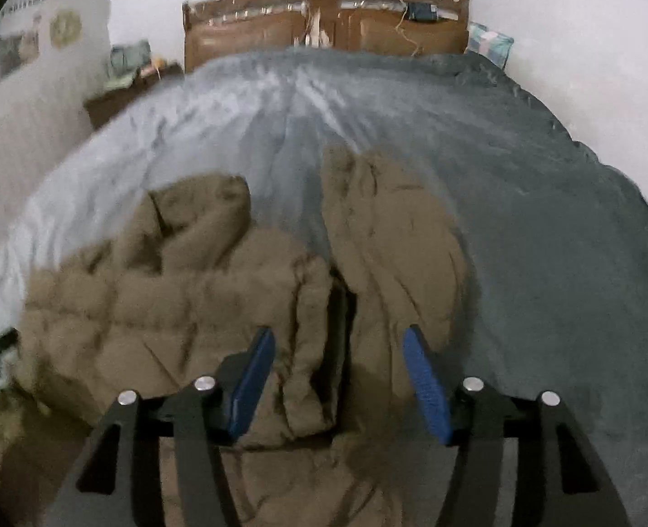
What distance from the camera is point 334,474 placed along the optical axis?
15.8 centimetres

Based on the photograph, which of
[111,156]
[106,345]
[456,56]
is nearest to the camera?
[106,345]

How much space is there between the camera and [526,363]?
0.223m

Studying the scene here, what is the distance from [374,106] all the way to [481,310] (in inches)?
23.74

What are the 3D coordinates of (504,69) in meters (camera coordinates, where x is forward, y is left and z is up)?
(0.890, -0.861, 0.939)

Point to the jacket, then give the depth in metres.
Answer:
(177, 303), 0.213 metres

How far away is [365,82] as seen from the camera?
31.73 inches

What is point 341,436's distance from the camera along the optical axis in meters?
0.175

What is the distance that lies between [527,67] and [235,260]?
136.4cm

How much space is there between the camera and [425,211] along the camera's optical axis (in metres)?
0.288

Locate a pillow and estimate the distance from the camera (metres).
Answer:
(491, 46), 0.878 metres

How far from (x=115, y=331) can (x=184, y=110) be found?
80.9cm

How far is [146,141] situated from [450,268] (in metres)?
0.775

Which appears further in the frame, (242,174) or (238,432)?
(242,174)

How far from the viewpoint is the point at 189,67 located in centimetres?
125.5

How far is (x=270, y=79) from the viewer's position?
2.841 feet

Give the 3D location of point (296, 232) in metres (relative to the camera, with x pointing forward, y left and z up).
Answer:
(0.358, 0.036, 0.040)

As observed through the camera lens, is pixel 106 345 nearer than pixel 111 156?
Yes

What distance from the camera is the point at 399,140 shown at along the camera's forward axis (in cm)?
51.3

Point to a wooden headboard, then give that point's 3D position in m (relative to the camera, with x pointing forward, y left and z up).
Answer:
[328, 25], at (1.114, -0.003, 1.296)
